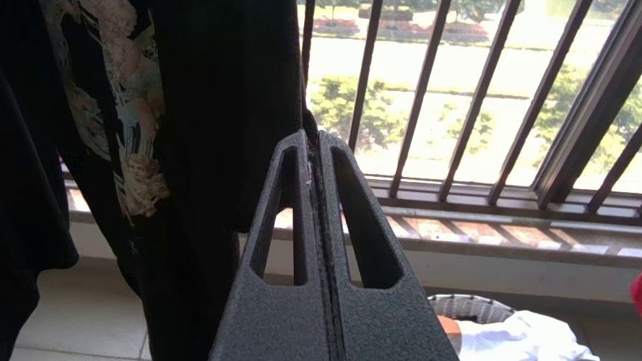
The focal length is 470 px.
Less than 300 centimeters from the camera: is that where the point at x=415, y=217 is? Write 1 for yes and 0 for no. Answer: 1
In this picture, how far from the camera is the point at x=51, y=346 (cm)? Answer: 117
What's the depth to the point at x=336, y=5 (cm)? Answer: 101
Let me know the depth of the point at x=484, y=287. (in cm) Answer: 141
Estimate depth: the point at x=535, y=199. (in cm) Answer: 136
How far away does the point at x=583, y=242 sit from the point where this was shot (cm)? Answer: 132
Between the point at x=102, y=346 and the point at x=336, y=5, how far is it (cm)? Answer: 103
